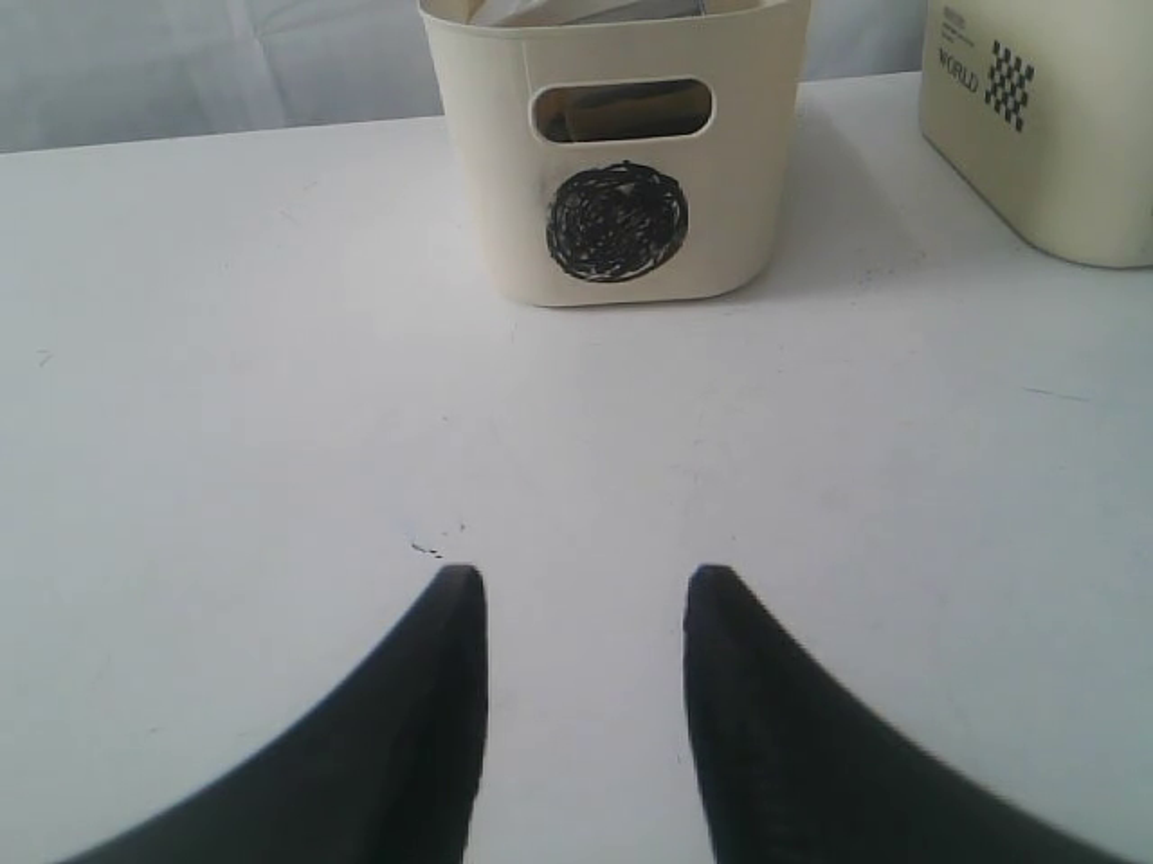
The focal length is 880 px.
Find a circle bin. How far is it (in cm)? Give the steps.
Position in the image: (613, 179)
Edge pixels: (458, 153), (788, 153)
Apparent span = 788 - 458 = 330 px
Actual span ~ 13.8 cm
Distance = focal length * actual span / apparent span = 880 * 13.8 / 330 = 36.8 cm
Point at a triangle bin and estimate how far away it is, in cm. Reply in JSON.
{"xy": [1045, 125], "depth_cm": 38.3}
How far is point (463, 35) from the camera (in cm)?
32.7
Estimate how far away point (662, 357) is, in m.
0.39
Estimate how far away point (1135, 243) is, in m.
0.39
